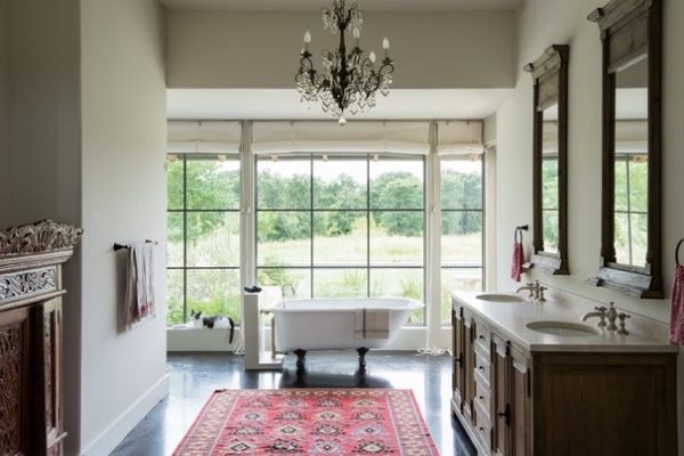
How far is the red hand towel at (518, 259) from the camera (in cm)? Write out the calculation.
Edges: (519, 242), (516, 282)
Real size ≈ 32.6 cm
Apparent size = √((519 - 516)² + (282 - 242)²) = 40 px
Focal length ≈ 520 px
Depth = focal length · real size / apparent size = 520 · 32.6 / 40 = 423.8 cm
